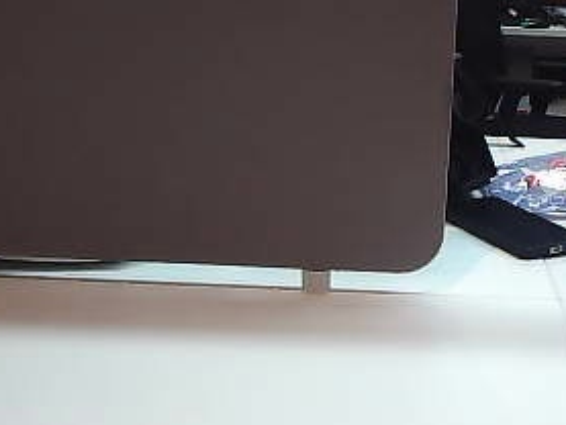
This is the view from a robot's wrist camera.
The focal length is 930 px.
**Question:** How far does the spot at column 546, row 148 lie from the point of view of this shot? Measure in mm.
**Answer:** It's 1243 millimetres away.

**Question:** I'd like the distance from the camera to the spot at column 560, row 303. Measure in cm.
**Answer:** Roughly 72.1 centimetres.

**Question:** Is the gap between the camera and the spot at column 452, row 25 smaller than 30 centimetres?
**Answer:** No.

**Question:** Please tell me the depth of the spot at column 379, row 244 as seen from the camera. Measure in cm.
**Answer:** Close to 71.0 centimetres.

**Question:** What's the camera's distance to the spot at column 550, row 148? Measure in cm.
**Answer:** Close to 124.1 centimetres.

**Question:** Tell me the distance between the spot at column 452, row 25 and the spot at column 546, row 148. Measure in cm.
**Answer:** I'd say 64.3 centimetres.

